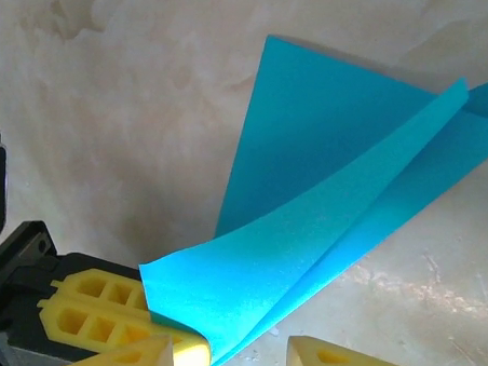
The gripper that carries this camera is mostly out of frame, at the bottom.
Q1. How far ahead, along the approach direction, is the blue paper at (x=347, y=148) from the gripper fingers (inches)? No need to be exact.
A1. Approx. 2 in.

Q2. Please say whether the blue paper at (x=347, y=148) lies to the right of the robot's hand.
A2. Yes.

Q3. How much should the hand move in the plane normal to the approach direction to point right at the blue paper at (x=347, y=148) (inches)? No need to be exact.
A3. Right 1 in and up 1 in.

